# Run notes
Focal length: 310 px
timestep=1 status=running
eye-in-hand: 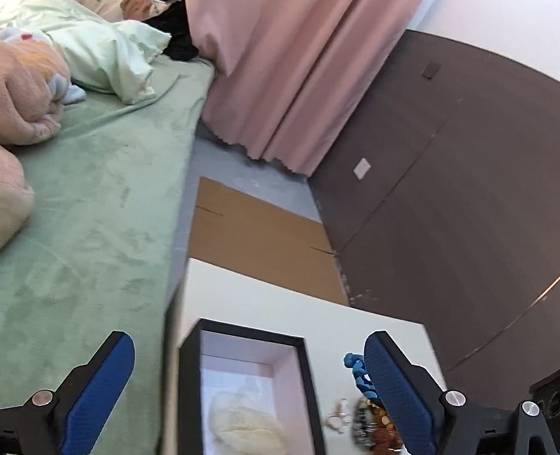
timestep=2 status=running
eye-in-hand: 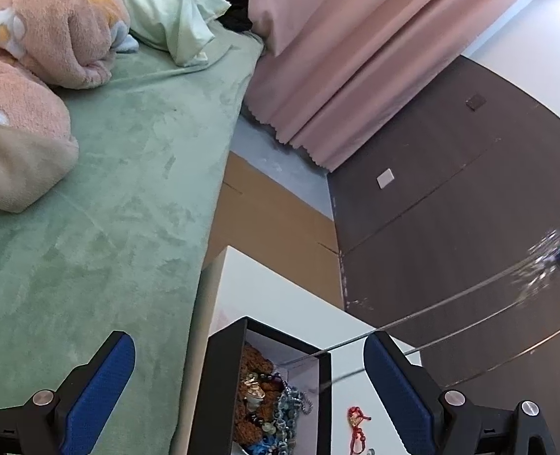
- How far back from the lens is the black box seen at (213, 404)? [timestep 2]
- Somewhere near 19.0 centimetres.
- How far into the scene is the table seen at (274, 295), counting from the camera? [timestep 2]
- That's 34.8 centimetres.
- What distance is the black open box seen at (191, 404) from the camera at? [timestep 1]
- Roughly 17.4 centimetres.
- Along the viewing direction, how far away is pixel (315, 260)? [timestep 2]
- Maybe 125.8 centimetres.
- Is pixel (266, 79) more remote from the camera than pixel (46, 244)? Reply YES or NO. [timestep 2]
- YES
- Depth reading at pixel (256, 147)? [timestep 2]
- Depth: 150.7 centimetres.
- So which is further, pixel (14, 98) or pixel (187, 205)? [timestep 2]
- Pixel (187, 205) is further.
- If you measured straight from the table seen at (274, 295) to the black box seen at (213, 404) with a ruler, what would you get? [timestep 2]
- approx 17.1 centimetres
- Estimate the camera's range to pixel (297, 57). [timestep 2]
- 131.9 centimetres from the camera.
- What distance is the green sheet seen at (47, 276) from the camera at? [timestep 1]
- The camera is 21.9 centimetres from the green sheet seen at (47, 276).
